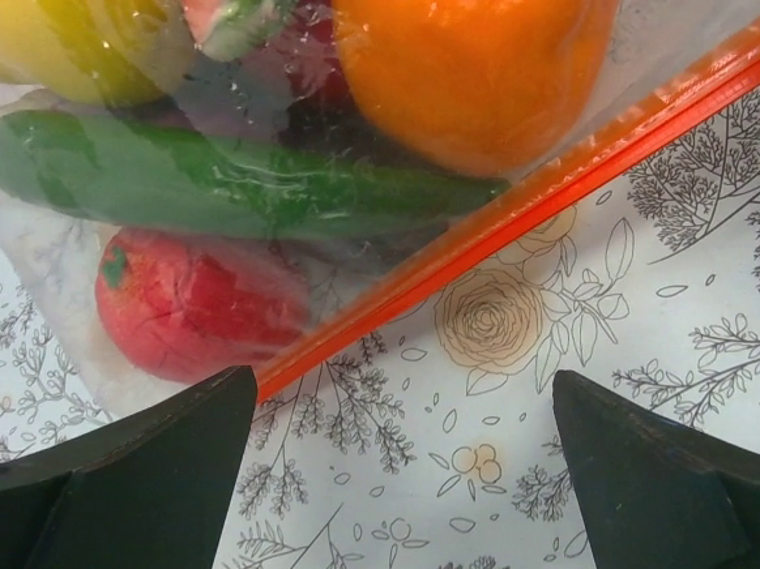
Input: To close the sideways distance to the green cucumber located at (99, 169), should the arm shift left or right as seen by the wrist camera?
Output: Left.
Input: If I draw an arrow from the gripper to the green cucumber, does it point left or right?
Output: Left.
